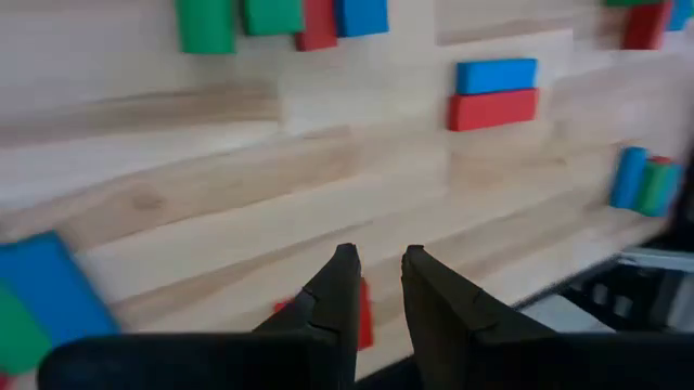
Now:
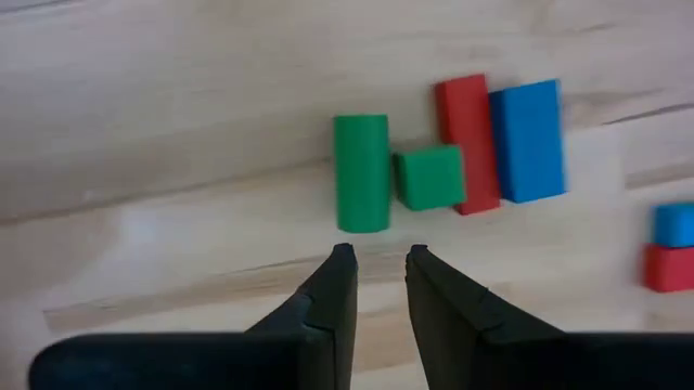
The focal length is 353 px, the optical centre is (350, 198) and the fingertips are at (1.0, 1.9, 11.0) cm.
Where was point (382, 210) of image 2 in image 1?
[225, 34]
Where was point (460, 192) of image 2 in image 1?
[299, 21]
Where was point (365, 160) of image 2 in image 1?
out of view
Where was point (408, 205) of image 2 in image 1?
[251, 31]
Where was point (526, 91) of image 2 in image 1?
out of view
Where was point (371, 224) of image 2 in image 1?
[214, 48]
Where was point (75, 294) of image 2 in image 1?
out of view
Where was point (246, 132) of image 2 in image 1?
out of view
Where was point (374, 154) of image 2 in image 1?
out of view
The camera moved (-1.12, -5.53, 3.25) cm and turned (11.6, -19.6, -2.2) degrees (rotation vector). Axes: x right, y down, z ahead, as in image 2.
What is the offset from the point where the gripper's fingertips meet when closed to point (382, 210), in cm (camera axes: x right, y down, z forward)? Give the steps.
Match in image 1: (225, 34)
Lens distortion: small
Without the rotation = (225, 34) rotated by (-11.6, 19.6, 2.2) degrees = (359, 119)
Parallax in y = 119 − 210 = -91 px
Pixels from centre = 119 − 198 = -79 px
Depth = (focal length × move down − pixels from centre × move ahead) / parallax = (353 × (-5.53) − (-79) × 3.25) / (-91) = (-1952.09 − (-256.75)) / (-91) = -1695.34 / (-91) = 18.6 cm
Right of the camera = (x − centre x) × depth / focal length = (382 − 350) × 18.6 / 353 = 1.7 cm
Down from the camera = (y − centre y) × depth / focal length = (210 − 198) × 18.6 / 353 = 0.6 cm
From the fingertips = (right, down, depth) − fingertips = (1.7, 0.6, 18.6) − (1.0, 1.9, 11.0) = (0.7, -1.3, 7.6) cm
Would the fingertips close on that exact spot? no
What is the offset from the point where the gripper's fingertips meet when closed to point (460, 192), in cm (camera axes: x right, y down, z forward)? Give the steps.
Match in image 1: (299, 21)
Lens distortion: small
Without the rotation = (299, 21) rotated by (-11.6, 19.6, 2.2) degrees = (426, 103)
Parallax in y = 103 − 192 = -89 px
Pixels from centre = 103 − 198 = -95 px
Depth = (focal length × move down − pixels from centre × move ahead) / parallax = (353 × (-5.53) − (-95) × 3.25) / (-89) = (-1952.09 − (-308.75)) / (-89) = -1643.34 / (-89) = 18.5 cm
Right of the camera = (x − centre x) × depth / focal length = (460 − 350) × 18.5 / 353 = 5.8 cm
Down from the camera = (y − centre y) × depth / focal length = (192 − 198) × 18.5 / 353 = -0.3 cm
From the fingertips = (right, down, depth) − fingertips = (5.8, -0.3, 18.5) − (1.0, 1.9, 11.0) = (4.8, -2.2, 7.5) cm
Would the fingertips close on that exact spot? no
